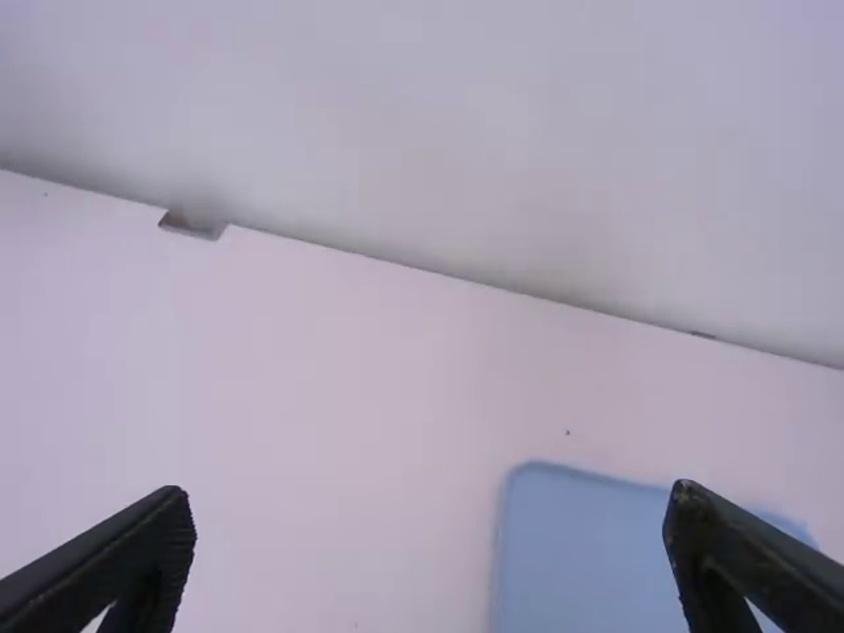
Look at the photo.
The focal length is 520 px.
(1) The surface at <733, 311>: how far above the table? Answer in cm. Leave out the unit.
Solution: 3.4
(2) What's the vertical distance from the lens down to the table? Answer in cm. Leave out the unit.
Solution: 38.7
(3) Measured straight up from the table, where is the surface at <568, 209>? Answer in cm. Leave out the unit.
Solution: 10.6
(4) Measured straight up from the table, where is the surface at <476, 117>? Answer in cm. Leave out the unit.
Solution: 17.2
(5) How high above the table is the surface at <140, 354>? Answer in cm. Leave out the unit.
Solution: 0.0
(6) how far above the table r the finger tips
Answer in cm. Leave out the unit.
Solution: 29.4
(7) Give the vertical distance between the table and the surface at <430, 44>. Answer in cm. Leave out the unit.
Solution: 22.1
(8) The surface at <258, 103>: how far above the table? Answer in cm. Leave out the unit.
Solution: 13.4
